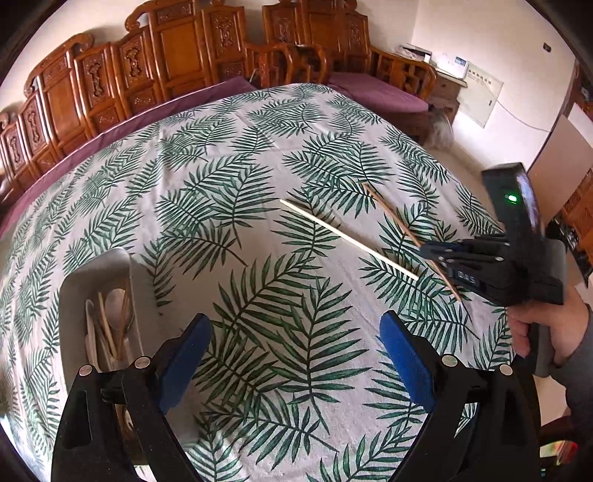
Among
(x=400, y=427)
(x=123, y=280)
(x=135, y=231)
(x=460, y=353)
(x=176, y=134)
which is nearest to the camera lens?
(x=400, y=427)

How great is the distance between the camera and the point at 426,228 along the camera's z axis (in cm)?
27.6

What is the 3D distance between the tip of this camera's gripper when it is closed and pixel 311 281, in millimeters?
104

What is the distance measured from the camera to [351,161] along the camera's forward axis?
1.135 ft

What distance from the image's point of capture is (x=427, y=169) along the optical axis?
35.5 centimetres

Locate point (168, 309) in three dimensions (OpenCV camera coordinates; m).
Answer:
(-0.135, 0.060, 0.208)

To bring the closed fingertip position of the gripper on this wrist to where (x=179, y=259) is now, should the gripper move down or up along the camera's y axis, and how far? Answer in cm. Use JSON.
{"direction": "up", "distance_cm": 2.7}

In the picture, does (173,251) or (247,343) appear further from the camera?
(173,251)

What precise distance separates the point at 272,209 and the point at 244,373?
194mm

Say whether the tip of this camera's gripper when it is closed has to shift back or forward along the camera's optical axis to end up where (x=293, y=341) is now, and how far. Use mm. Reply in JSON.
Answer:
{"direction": "forward", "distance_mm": 70}

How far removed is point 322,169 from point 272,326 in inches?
9.41

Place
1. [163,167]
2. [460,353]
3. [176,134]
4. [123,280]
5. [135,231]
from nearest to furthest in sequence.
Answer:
1. [460,353]
2. [123,280]
3. [135,231]
4. [163,167]
5. [176,134]

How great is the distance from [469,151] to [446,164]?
0.279 meters

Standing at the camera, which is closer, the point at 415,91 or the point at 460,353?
the point at 460,353

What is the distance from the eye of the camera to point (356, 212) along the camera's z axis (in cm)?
28.6

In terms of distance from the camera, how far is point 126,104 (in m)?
0.713

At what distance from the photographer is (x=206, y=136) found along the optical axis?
383 millimetres

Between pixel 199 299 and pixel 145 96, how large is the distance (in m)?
1.179

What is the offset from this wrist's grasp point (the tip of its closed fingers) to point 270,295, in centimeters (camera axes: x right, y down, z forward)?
(-2.6, 0.8, 9.3)

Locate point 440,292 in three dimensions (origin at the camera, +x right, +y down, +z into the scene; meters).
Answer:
(0.171, 0.047, 0.228)

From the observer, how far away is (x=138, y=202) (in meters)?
0.288

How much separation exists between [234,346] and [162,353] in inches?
4.84

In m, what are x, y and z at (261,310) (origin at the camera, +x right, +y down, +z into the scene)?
(-0.033, 0.056, 0.215)

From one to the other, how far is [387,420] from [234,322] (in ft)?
0.582

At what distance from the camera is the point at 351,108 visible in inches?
18.72

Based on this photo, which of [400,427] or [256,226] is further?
[256,226]

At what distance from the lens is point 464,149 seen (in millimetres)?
1249
